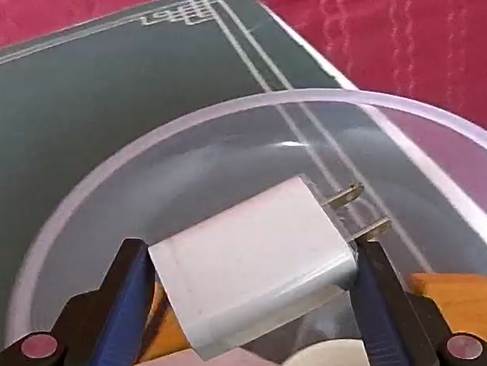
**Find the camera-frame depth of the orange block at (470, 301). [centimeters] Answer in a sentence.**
It's about 15.5 centimeters away.

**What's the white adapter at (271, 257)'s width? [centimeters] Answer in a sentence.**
I'd say 3.1 centimeters.

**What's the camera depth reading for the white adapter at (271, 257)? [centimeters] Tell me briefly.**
About 10.9 centimeters from the camera.

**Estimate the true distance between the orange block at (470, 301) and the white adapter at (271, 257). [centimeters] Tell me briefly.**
About 9.4 centimeters apart.

